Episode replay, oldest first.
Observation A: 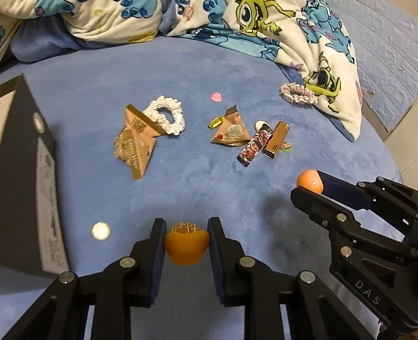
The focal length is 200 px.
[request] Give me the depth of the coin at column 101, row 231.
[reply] ~17.7 cm
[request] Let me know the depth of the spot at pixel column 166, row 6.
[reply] ~38.6 cm
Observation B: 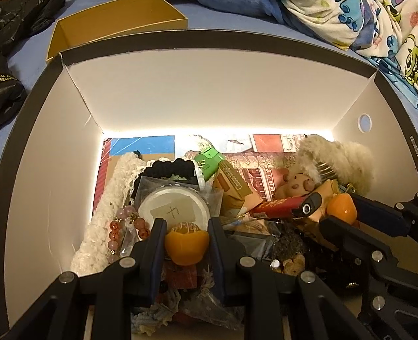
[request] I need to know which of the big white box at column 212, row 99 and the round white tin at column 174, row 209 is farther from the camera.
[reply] the big white box
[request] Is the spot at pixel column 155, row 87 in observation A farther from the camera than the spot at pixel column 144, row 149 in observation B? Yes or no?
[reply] yes
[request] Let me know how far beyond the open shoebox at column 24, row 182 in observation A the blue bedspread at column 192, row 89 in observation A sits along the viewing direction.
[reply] ~21.7 cm
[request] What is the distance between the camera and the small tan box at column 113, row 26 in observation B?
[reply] ~29.5 cm
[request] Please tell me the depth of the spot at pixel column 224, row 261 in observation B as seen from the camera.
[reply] ~8.0 cm
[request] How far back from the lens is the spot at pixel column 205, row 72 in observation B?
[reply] ~15.4 cm
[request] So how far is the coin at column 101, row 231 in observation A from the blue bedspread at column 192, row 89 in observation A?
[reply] ~26.8 cm
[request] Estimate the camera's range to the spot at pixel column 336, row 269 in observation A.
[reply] ~8.5 cm
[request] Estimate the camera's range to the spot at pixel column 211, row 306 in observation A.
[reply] ~16.5 cm
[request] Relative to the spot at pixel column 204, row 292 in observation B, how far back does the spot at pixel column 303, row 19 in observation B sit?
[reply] ~21.5 cm
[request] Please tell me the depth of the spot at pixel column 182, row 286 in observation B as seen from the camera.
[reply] ~11.7 cm
